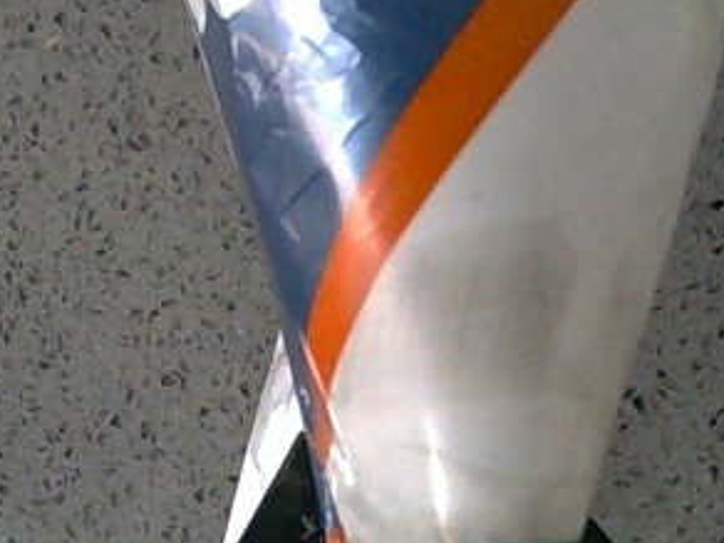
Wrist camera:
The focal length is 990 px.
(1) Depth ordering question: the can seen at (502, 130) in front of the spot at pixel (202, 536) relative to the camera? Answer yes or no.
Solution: yes
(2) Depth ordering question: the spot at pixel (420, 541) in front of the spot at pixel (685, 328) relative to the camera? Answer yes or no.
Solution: yes
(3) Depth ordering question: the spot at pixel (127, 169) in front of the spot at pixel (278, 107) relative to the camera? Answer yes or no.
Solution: no
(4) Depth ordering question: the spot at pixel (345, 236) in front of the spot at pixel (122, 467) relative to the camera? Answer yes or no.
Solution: yes
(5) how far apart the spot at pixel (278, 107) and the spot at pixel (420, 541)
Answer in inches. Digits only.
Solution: 1.2
